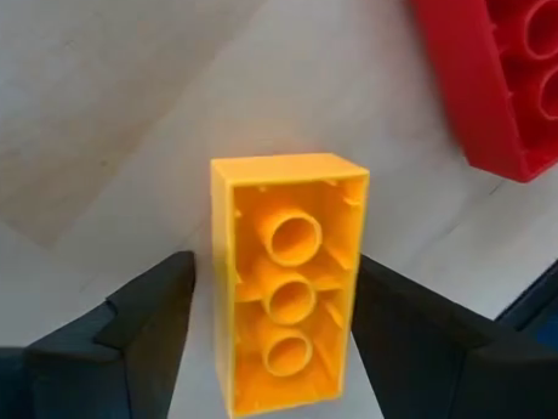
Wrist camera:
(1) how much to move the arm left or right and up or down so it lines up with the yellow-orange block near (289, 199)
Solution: Roughly 0.2cm right and 2.5cm up.
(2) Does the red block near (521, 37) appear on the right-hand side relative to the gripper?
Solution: yep
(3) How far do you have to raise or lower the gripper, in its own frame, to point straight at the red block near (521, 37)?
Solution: Moving 6.0cm up aligns it.
